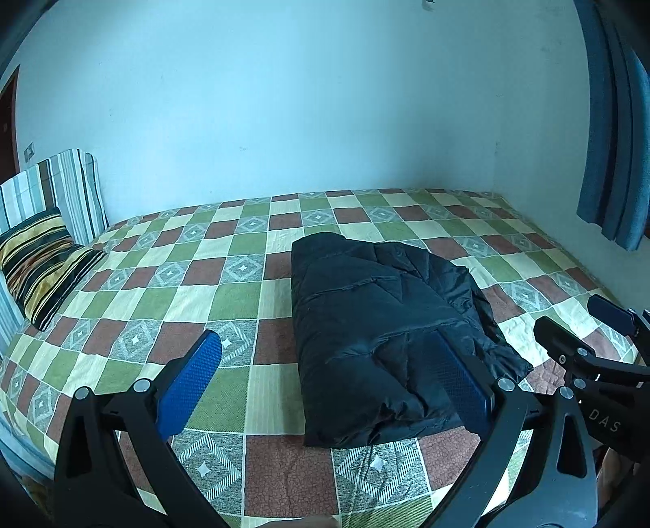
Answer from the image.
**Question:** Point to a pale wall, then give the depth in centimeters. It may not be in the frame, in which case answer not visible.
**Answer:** (x=284, y=102), 76.2 centimetres

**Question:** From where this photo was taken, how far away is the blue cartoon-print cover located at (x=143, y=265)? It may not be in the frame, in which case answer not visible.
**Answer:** not visible

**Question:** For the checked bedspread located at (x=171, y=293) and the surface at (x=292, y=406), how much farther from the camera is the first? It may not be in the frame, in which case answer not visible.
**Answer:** 20.2 centimetres.

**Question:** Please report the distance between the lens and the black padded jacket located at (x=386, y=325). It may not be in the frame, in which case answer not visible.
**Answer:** 26.5 centimetres.

